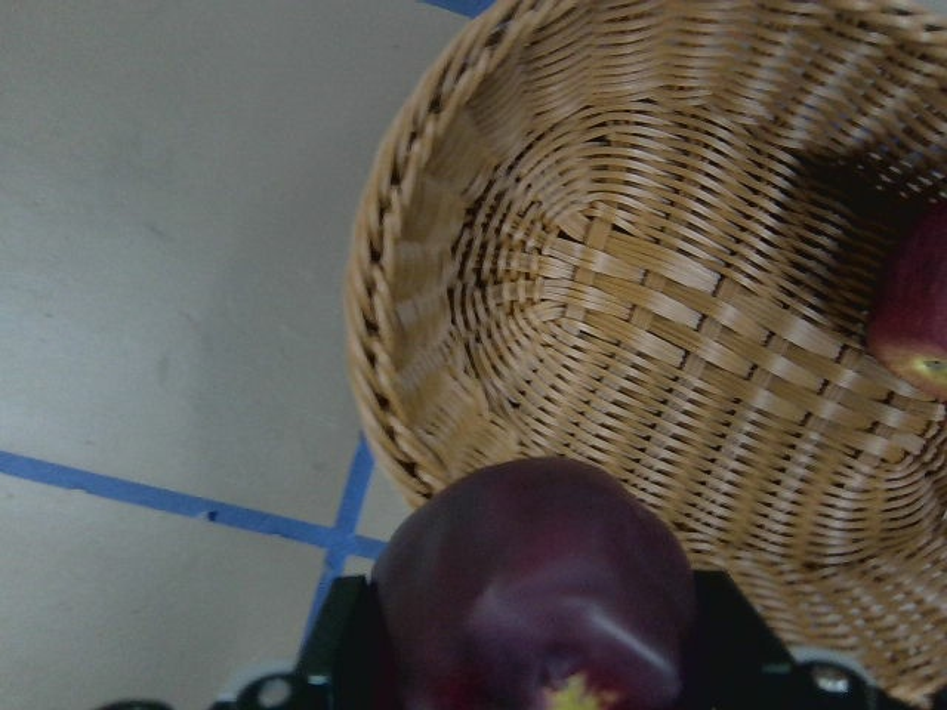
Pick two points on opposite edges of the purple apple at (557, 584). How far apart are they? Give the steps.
Real size ≈ 5.9 cm
Opposite edges: (376, 584), (693, 584)
Apparent size = 693 − 376 = 317 px
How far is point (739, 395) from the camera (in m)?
0.31
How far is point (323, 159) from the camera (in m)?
0.29
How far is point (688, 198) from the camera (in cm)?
29.3
